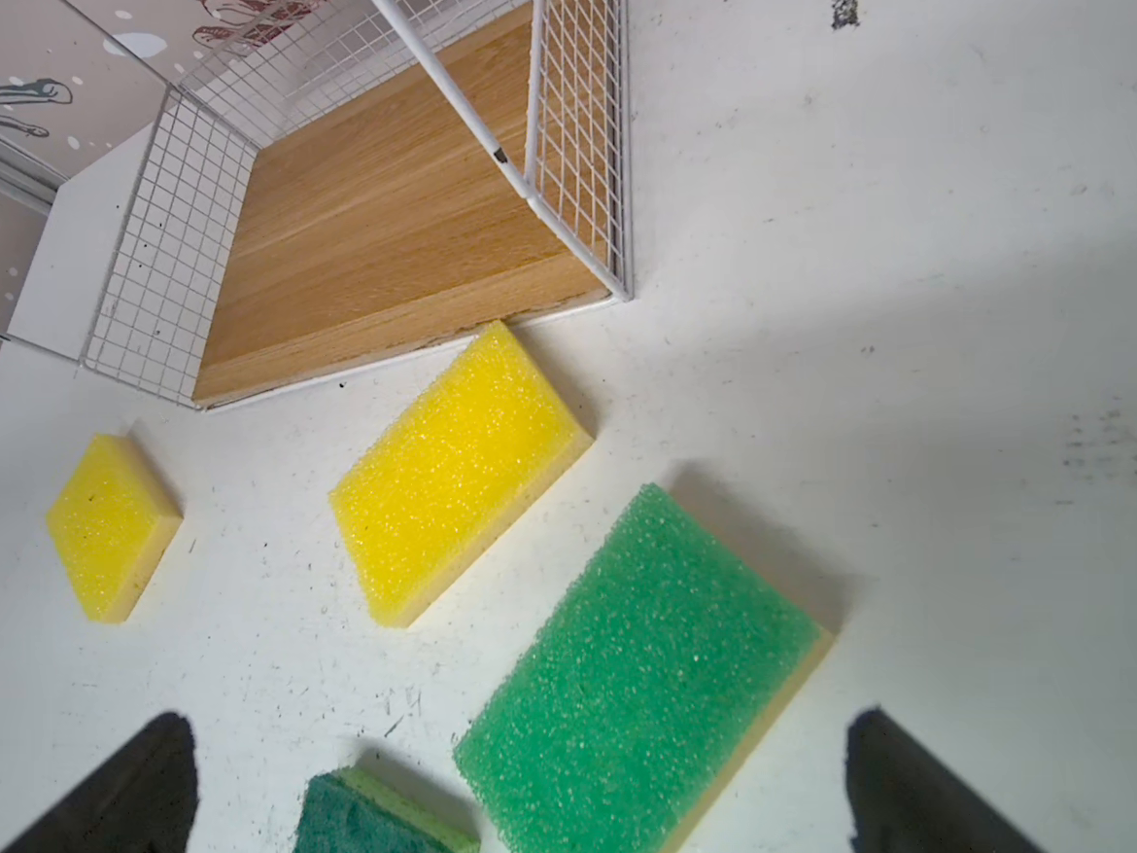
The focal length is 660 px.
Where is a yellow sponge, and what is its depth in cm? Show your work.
Location: (488, 438)
Opposite edges: (357, 566), (546, 378)
Span in the image = √((546 - 357)² + (566 - 378)²) = 267 px
True span ≈ 11.3 cm
Depth = focal length × true span / span in the image = 660 × 11.3 / 267 = 27.9 cm
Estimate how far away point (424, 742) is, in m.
0.26
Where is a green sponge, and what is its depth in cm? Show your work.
Location: (670, 657)
Opposite edges: (526, 654), (713, 795)
Span in the image = √((713 - 526)² + (795 - 654)²) = 234 px
True span ≈ 6.9 cm
Depth = focal length × true span / span in the image = 660 × 6.9 / 234 = 19.5 cm
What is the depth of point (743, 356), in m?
0.24
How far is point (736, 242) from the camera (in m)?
0.26
